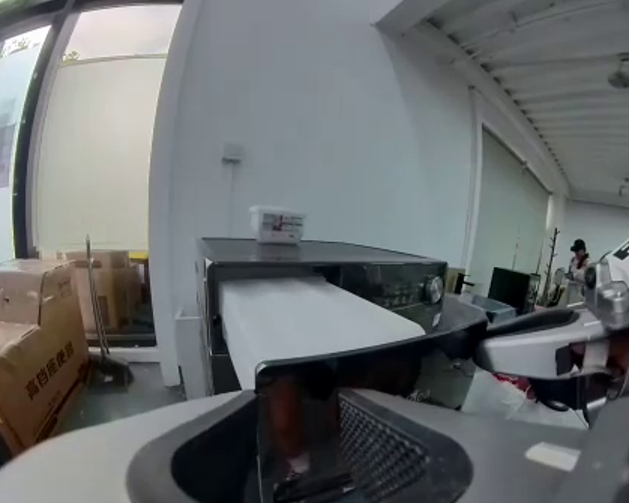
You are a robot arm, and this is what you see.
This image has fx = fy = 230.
What distance separates the spot at pixel [464, 246] from the spot at pixel [488, 256]? (Unit: feet)
~2.1 feet
I'd like to know which is nearer the camera: the spot at pixel [488, 256] or the spot at pixel [398, 213].
the spot at pixel [398, 213]
Tell me the distance from the viewpoint to the spot at pixel [316, 481]. (Unit: feet)
~0.3 feet
More than 3.7 feet between the camera and the spot at pixel [464, 246]? Answer yes or no.
yes
What's the straight distance from the spot at pixel [221, 119] over to the spot at pixel [281, 367]? (Unit: feet)
~3.9 feet
